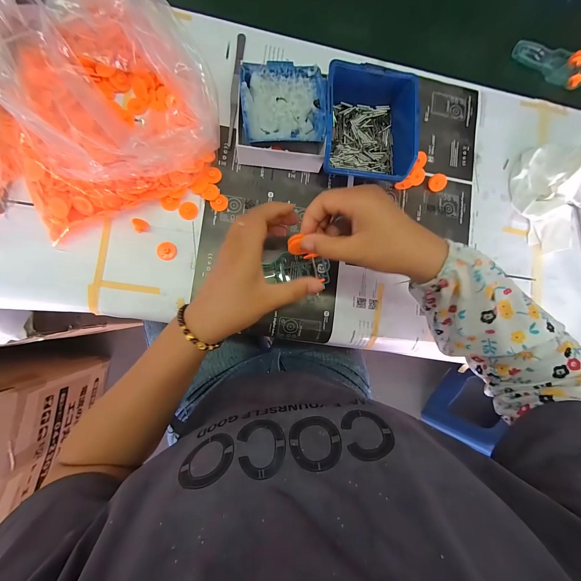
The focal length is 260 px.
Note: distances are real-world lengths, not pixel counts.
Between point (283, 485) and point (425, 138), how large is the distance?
0.462 metres

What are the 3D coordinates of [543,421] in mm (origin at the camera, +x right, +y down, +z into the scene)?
(203, 105, 212)

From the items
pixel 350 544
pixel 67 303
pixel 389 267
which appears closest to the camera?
pixel 350 544

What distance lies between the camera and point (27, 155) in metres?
0.278

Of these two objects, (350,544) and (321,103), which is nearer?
(350,544)

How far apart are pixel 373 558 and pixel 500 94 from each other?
1.928 ft

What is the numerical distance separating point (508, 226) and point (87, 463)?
59.9cm

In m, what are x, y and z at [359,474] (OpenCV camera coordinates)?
(0.045, 0.122, 0.175)

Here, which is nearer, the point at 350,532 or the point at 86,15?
the point at 350,532

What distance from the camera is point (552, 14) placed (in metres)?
0.653

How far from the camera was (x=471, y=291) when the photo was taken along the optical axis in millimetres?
229

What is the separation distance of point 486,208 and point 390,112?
7.80 inches

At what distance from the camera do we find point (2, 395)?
553 mm

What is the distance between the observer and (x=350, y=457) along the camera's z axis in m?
0.184

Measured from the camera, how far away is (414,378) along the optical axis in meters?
1.098

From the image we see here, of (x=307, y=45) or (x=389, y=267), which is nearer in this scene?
(x=389, y=267)

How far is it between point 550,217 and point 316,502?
488mm

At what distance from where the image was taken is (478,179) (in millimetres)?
395

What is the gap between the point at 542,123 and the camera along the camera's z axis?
41.2 centimetres

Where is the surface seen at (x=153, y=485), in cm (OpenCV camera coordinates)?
(-9.5, 13.6, 18.4)

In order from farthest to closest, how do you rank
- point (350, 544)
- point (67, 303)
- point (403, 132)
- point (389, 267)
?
point (403, 132) → point (67, 303) → point (389, 267) → point (350, 544)

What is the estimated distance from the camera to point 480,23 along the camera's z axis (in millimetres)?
815

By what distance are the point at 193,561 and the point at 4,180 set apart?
0.401 m
